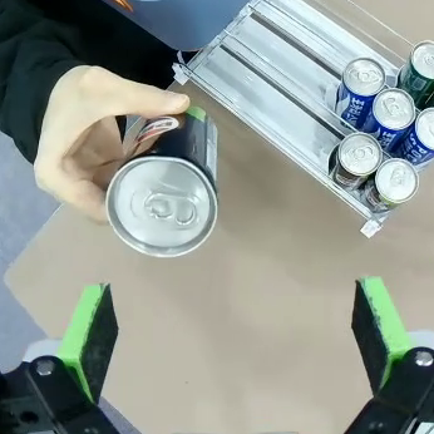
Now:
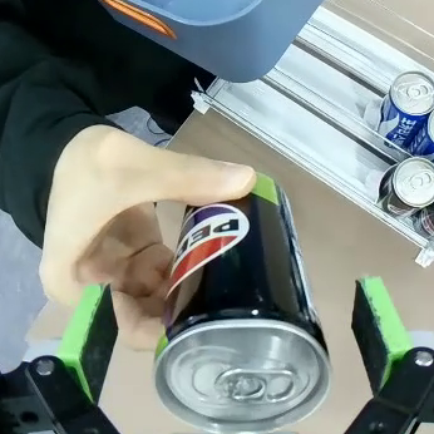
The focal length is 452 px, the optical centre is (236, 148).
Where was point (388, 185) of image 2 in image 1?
[336, 156]
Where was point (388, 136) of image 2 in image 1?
[342, 115]
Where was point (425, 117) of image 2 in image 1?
[372, 98]
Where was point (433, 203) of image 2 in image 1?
[372, 174]
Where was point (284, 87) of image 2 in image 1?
[255, 66]
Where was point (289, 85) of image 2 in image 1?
[259, 65]
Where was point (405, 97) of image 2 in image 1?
[356, 79]
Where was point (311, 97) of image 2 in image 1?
[279, 76]
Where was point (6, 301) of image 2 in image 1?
out of view
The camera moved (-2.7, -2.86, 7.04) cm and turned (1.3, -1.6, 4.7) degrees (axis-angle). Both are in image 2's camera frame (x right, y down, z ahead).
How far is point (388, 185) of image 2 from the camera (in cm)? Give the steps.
Match in image 1: (336, 156)
Lens distortion: too large to triangulate
Depth ≈ 47.3 cm
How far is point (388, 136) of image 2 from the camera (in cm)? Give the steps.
Match in image 1: (342, 115)
Lens distortion: too large to triangulate
Depth ≈ 53.0 cm
